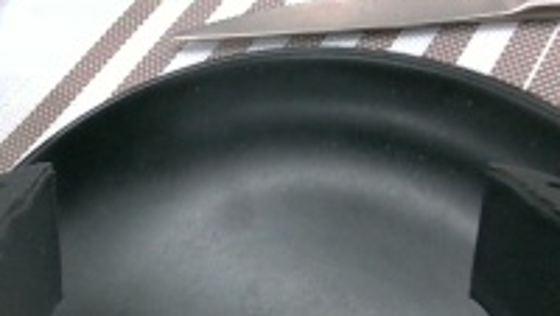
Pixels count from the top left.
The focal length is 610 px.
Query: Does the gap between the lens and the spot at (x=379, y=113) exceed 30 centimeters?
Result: No.
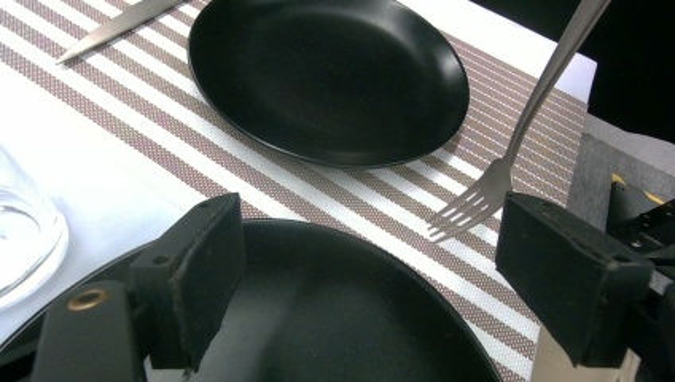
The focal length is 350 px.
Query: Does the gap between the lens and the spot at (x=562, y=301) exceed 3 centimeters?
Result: Yes.
